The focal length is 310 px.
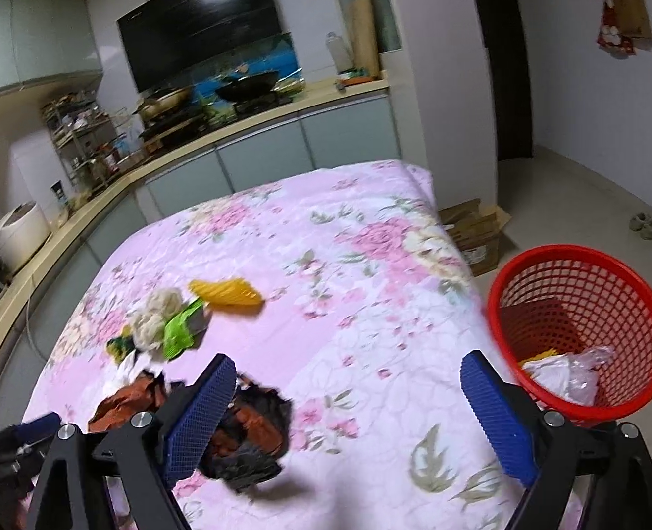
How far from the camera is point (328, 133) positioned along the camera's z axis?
1.173m

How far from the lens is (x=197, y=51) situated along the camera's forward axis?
1195 mm

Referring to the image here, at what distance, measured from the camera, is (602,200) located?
49.48 inches

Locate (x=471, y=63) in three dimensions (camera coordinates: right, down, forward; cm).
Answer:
(49.3, -71.9, 80.8)

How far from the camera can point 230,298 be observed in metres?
0.292

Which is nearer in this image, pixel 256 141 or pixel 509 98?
pixel 256 141

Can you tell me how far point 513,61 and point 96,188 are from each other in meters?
2.685

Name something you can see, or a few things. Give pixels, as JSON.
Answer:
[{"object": "red mesh plastic basket", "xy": [584, 342]}]

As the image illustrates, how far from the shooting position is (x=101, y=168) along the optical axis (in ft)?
3.779

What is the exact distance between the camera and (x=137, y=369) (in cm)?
28.3

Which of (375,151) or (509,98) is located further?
(509,98)

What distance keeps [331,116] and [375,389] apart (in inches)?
45.67

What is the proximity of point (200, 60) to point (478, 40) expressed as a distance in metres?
1.310

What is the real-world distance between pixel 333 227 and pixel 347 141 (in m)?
0.938

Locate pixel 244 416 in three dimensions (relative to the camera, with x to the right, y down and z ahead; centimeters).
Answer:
(-5.5, 9.7, 17.5)

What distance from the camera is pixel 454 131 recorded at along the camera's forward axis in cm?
95.8

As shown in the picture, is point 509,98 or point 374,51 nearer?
point 374,51

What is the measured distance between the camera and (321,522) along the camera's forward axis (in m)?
0.133
